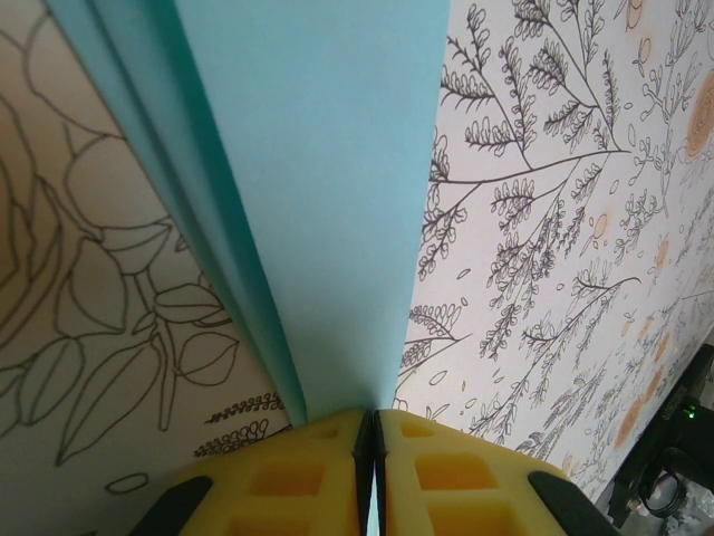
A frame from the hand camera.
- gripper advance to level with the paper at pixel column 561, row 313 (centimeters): 6.0
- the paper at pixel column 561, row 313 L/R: right
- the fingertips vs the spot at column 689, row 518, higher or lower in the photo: higher
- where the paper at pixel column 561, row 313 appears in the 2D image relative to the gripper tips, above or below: above
